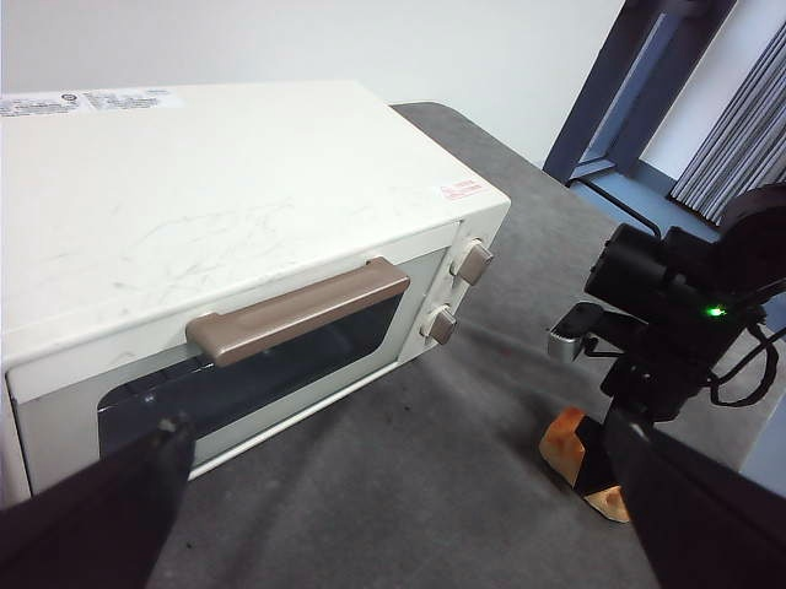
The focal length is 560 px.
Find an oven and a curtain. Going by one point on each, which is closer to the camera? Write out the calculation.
Oven: pixel (222, 209), depth: about 32.3 cm
Curtain: pixel (737, 123), depth: about 292.5 cm
Compare the depths: 32.3 < 292.5
Answer: oven
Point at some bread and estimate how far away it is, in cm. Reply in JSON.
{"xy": [565, 443], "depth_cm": 50.4}
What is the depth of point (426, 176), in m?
0.43
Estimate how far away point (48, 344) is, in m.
0.23
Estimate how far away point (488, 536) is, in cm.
45.0
